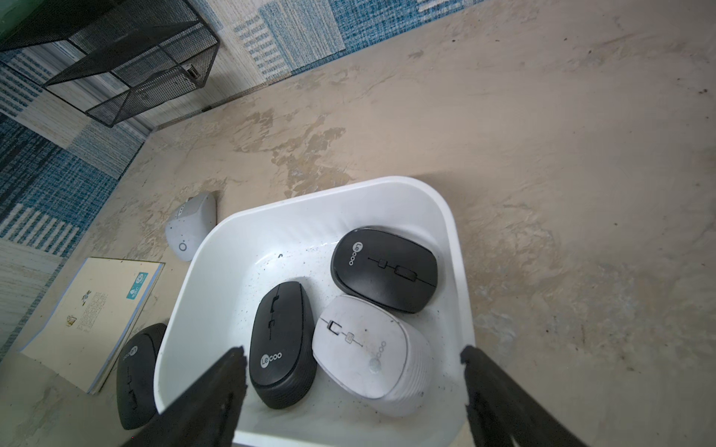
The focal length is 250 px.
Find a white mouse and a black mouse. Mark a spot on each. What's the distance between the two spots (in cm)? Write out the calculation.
White mouse: at (371, 351), depth ≈ 18.0 cm
Black mouse: at (384, 269), depth ≈ 21.2 cm
Difference in the image plane ≈ 5.1 cm
Depth difference = 21.2 − 18.0 = 3.2 cm
Distance = √(difference in the image plane² + depth difference²) = √(5.1² + 3.2²) = 6.0 cm
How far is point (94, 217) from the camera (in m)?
0.638
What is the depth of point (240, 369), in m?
0.092
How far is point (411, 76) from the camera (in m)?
0.359
